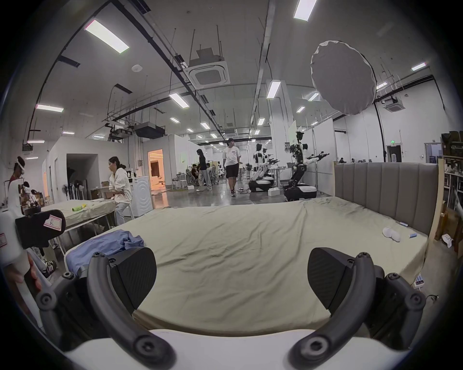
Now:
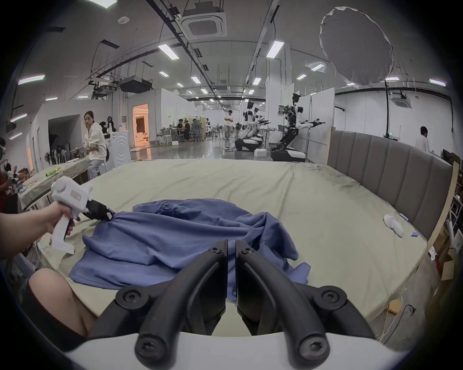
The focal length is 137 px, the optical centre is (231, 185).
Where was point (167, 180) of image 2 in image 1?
[205, 226]
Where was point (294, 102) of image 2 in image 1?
[299, 140]
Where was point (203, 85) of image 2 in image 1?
[211, 130]
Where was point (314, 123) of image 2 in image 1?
[319, 157]
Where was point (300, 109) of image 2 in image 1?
[305, 146]
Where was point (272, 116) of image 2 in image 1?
[280, 154]
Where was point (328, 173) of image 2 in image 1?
[336, 204]
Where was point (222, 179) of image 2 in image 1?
[251, 223]
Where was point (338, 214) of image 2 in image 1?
[343, 237]
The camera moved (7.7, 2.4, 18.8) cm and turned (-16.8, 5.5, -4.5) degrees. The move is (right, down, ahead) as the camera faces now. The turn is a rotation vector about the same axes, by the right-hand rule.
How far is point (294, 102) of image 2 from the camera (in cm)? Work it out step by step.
Match in image 1: (299, 140)
Lens distortion: too large to triangulate
Estimated depth: about 222.3 cm
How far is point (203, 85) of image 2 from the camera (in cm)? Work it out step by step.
Match in image 1: (211, 130)
Lens distortion: too large to triangulate
Estimated depth: about 676.6 cm
